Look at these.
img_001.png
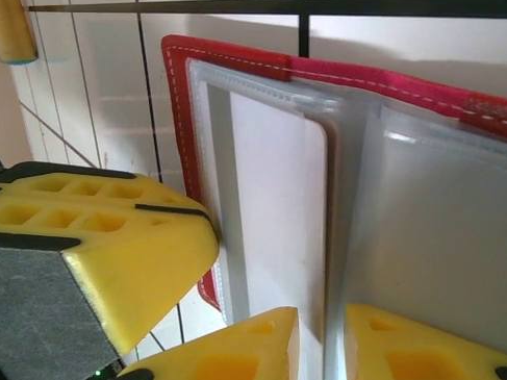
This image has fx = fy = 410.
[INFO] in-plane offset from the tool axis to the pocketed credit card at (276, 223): Left: 1.1 cm, up: 1.8 cm
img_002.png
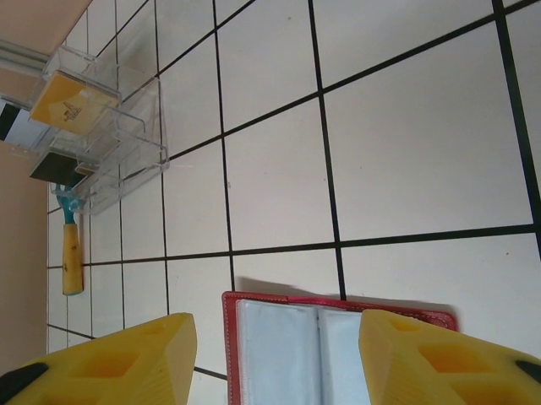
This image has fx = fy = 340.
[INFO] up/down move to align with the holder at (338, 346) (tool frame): Down: 8.6 cm
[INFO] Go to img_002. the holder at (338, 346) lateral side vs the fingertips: Right
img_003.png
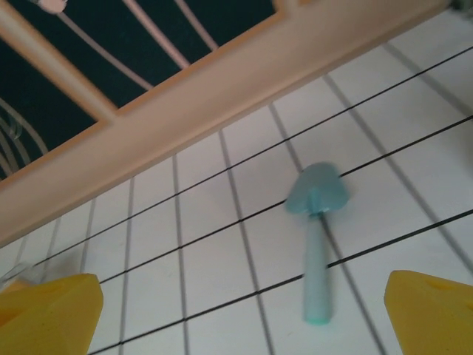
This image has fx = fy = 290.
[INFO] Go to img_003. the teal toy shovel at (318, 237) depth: 31.1 cm
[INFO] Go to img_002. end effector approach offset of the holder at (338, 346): 6.8 cm
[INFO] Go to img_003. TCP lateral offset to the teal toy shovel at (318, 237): Right: 8.5 cm
